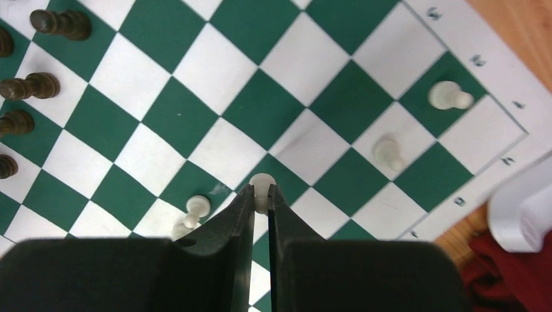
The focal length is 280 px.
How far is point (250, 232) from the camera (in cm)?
9.2
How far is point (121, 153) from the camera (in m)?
0.183
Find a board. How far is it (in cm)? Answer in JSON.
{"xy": [221, 90], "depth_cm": 16.5}
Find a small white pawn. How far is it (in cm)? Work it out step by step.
Location: (447, 97)
Opposite edges: (428, 95), (471, 95)
Size in the image = 471 - 428 = 43 px
Real size ≈ 2.2 cm
Distance = focal length · real size / size in the image = 280 · 2.2 / 43 = 14.3 cm
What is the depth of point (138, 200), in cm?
19.4
